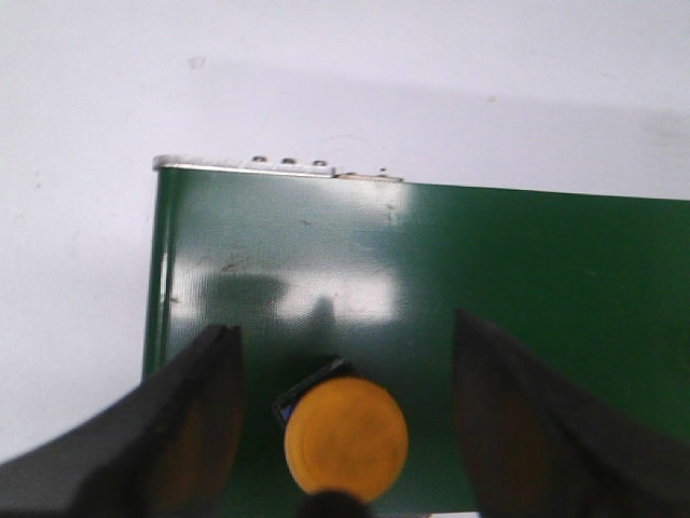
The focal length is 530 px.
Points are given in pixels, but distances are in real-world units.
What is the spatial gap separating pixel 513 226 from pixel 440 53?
131 millimetres

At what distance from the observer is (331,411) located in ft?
0.53

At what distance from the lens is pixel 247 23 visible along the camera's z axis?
0.31 meters

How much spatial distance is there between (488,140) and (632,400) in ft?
0.53

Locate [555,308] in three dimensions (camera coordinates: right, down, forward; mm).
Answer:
(99, 34, 251)

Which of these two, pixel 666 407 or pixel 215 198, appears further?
pixel 666 407

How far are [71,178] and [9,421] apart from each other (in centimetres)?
12.8

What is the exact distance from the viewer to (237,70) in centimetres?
30.2

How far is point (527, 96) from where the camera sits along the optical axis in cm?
33.0

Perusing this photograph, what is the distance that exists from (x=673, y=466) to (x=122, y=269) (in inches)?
10.68

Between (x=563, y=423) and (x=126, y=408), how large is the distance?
6.6cm

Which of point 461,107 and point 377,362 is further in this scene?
point 461,107

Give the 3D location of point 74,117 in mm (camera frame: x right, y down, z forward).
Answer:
(-146, -64, 287)

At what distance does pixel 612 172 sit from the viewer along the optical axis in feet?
1.09

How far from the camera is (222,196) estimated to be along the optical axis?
0.754 ft

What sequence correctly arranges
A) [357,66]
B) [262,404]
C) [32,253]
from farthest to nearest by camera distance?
[357,66] → [32,253] → [262,404]

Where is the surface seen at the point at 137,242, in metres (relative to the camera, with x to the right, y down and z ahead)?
(-0.112, 0.004, 0.286)

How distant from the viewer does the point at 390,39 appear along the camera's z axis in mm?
320

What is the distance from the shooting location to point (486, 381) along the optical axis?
0.343 feet

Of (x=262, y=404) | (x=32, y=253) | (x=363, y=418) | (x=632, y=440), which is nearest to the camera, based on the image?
(x=632, y=440)

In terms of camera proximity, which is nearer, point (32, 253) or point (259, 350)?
point (259, 350)

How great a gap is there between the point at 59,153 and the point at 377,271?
0.601 feet

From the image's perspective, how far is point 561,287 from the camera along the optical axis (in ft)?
0.83
